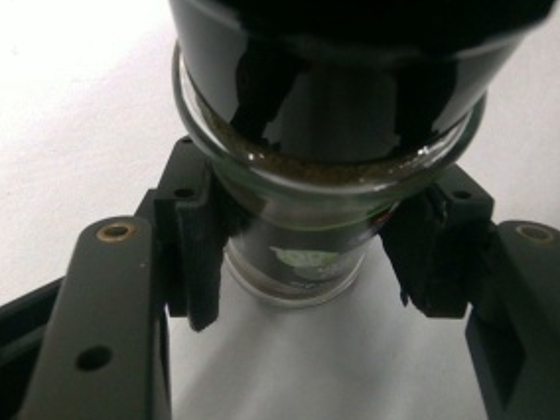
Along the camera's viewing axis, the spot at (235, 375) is 114 millimetres out.
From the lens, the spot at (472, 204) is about 61 millimetres away.
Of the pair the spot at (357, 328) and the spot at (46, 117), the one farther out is the spot at (46, 117).
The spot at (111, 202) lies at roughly 133 millimetres from the camera.
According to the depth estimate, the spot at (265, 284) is 97 millimetres from the camera.
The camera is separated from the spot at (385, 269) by 126 millimetres.
